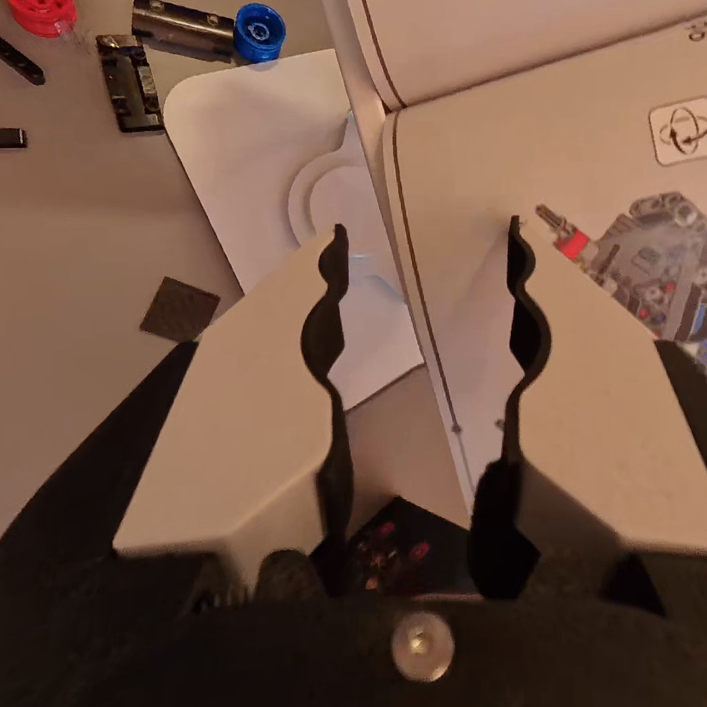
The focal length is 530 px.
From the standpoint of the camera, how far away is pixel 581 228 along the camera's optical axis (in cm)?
13.5

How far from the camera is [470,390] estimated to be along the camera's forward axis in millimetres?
161

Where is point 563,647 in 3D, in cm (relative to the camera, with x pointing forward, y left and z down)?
(5.2, -2.0, 2.7)

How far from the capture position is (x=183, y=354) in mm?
94

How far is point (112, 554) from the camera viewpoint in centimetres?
6.9

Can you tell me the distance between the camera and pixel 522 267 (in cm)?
11.8

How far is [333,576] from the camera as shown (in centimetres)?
31.7

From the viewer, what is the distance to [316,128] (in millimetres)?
345

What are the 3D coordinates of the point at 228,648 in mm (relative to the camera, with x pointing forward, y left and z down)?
(56, 11, 26)

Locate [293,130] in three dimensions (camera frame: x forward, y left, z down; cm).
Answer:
(34.0, 3.8, -15.1)

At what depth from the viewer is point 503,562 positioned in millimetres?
208

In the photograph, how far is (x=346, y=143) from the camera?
1.134 ft
